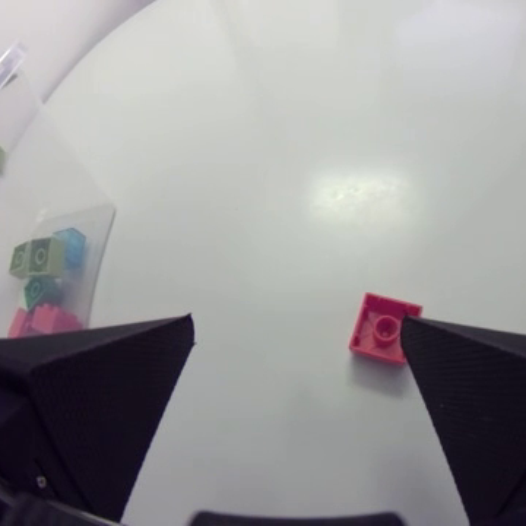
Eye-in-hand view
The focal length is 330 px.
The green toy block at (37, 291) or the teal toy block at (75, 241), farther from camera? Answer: teal toy block
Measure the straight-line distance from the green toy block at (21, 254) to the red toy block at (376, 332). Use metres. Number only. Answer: 0.22
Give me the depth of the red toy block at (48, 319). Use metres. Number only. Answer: 0.18
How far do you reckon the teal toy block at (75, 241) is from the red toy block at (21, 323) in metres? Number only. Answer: 0.08
